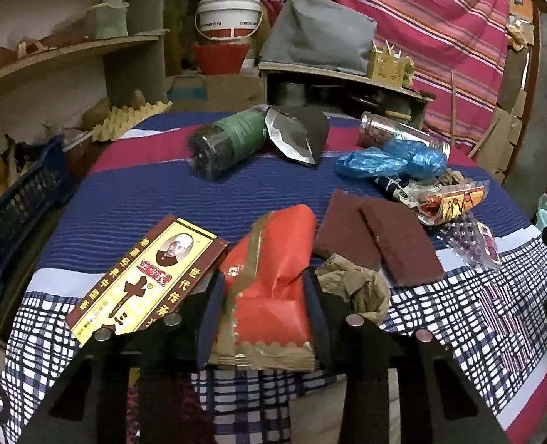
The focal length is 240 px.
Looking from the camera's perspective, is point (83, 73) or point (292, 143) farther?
point (83, 73)

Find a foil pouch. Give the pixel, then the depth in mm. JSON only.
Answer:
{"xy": [294, 138], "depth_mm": 272}

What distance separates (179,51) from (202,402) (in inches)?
43.54

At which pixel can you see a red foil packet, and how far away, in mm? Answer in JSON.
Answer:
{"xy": [274, 249], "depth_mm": 122}

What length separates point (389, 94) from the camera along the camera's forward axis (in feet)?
2.955

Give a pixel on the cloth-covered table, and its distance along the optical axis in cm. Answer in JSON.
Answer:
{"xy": [155, 203], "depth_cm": 21.8}

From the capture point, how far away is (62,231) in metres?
0.174

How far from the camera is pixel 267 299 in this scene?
10.3 centimetres

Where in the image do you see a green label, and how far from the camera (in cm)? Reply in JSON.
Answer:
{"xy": [245, 130], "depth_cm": 25.4}

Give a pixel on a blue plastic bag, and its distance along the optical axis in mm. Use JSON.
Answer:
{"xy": [390, 159], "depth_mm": 240}

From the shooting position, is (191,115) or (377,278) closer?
(377,278)

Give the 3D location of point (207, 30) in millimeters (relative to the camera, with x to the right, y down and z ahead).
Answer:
(-278, -841, 765)

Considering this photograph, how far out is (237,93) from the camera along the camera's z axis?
72.7cm

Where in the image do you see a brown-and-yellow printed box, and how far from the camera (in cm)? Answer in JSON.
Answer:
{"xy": [143, 276], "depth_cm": 13.4}

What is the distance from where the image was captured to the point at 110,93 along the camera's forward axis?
0.659 meters

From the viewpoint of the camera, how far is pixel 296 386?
0.108 meters

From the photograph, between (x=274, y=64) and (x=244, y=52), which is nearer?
(x=244, y=52)

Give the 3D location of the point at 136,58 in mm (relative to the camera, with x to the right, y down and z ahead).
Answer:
(-478, -578, 586)

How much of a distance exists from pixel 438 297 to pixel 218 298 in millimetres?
173

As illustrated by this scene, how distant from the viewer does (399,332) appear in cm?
13.5

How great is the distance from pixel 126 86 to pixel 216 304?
0.930 meters

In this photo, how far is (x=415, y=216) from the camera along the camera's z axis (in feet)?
0.664

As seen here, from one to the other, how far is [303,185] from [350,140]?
0.528 ft
